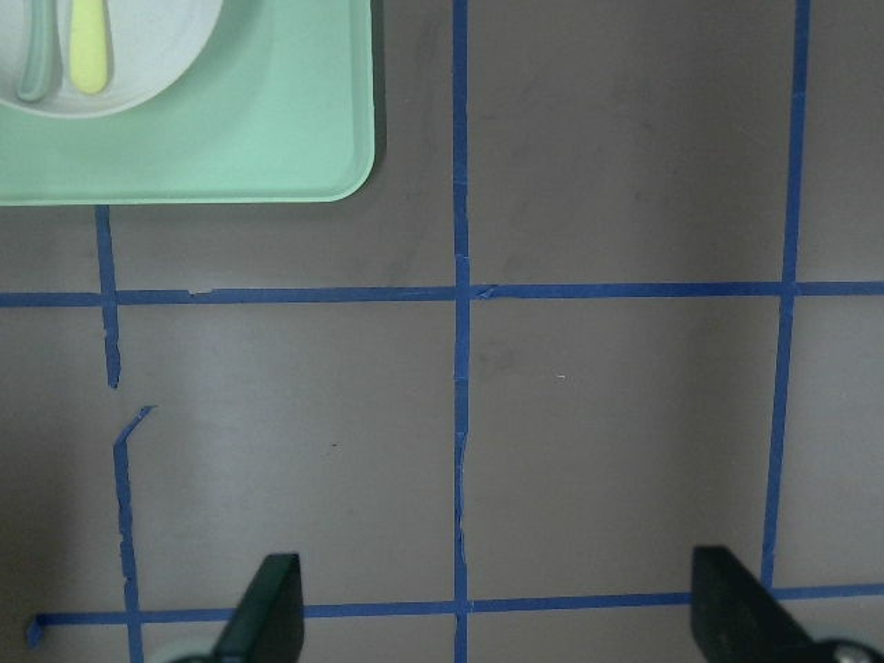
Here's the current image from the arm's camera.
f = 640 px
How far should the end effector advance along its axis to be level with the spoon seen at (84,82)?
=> 0.270 m
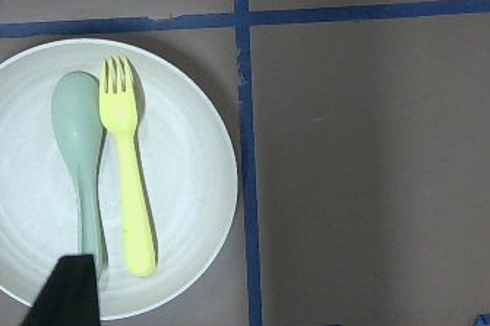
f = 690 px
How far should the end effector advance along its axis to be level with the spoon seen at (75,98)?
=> 0.301 m
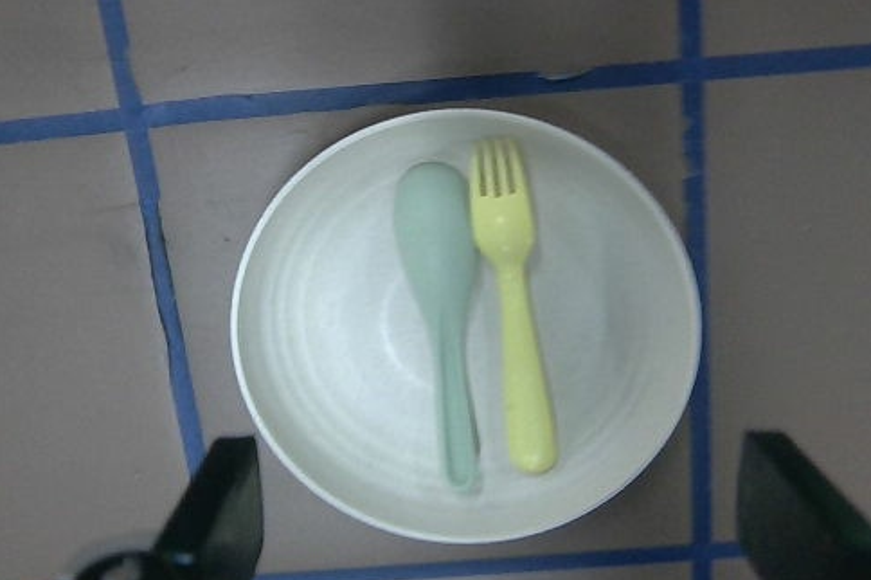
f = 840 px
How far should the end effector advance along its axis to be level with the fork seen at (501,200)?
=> 0.197 m
